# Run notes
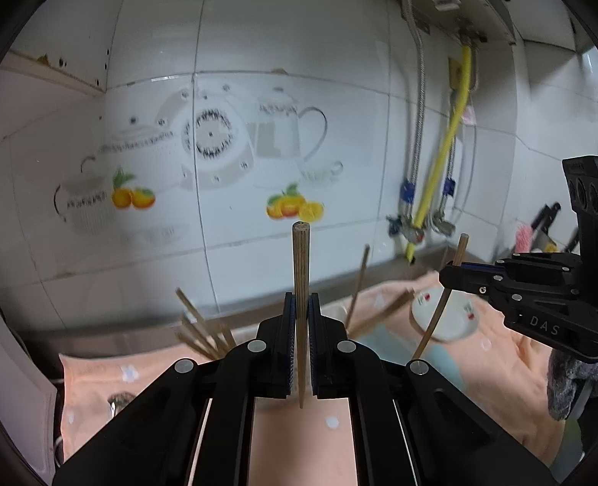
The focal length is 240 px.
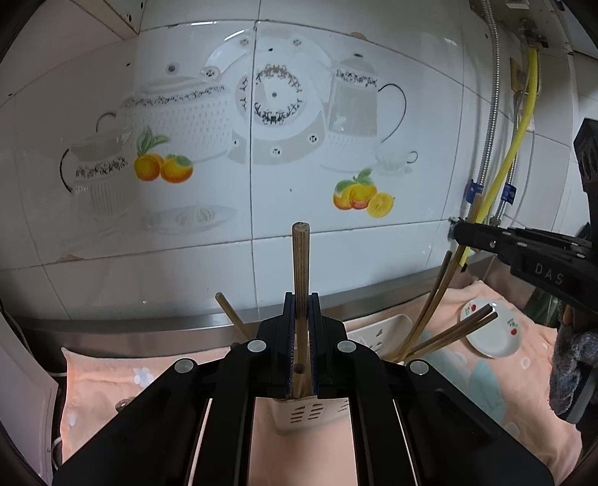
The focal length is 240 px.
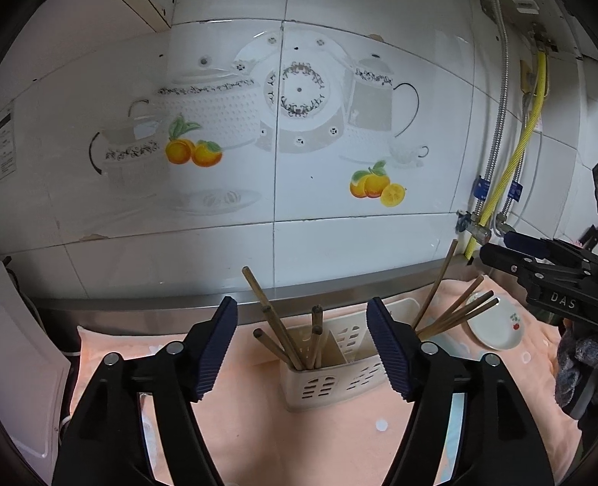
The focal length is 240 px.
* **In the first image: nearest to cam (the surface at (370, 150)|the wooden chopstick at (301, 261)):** the wooden chopstick at (301, 261)
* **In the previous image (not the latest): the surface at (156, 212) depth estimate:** 22.1 centimetres
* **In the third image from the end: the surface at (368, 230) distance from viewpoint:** 46.1 centimetres
